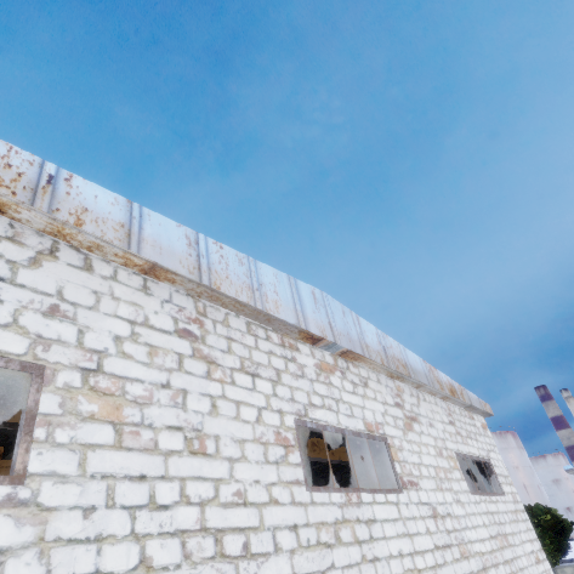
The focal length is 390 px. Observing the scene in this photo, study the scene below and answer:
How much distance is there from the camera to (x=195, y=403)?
4.48m

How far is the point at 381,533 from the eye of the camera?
589 cm

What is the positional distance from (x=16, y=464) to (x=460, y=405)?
12.2m

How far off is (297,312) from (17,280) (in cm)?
435

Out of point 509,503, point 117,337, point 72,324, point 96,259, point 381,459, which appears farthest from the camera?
point 509,503

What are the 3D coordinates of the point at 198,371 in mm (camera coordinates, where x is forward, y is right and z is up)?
(4779, -1130, -1096)

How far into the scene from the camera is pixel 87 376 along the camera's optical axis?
364 centimetres

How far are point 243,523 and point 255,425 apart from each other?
1.24 meters

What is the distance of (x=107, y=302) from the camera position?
4292mm

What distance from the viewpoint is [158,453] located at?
377 cm

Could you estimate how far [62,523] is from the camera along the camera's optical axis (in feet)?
9.25

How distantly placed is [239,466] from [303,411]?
177 cm

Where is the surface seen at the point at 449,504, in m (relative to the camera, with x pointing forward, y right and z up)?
(8.22, 3.50, -4.72)

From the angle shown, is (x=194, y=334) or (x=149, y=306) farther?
(x=194, y=334)

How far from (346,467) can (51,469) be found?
1491 cm

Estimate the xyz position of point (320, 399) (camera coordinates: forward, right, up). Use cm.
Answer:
(656, 57, -197)

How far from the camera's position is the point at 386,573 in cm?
547

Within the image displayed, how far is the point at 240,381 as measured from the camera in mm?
5281

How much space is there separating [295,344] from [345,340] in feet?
4.44

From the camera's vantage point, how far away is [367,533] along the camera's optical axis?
18.4 feet

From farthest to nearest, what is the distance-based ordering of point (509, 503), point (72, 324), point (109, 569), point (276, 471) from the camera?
point (509, 503), point (276, 471), point (72, 324), point (109, 569)

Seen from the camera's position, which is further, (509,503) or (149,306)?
(509,503)

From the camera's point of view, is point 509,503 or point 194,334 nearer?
point 194,334
